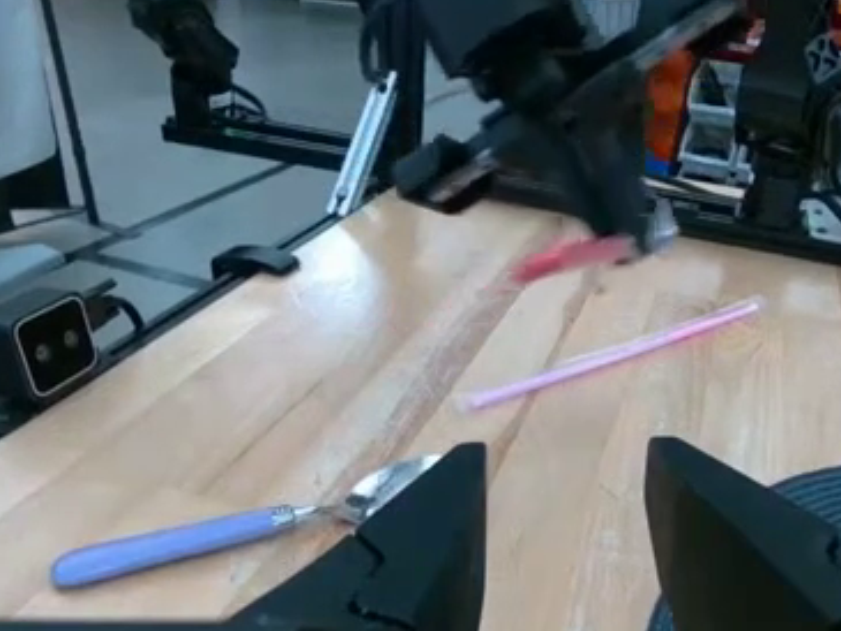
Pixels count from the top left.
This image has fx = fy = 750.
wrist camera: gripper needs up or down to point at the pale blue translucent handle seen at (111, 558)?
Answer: down
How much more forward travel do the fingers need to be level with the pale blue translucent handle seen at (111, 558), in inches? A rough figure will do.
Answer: 6 in
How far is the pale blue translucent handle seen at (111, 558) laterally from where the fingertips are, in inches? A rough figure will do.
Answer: left 6 in
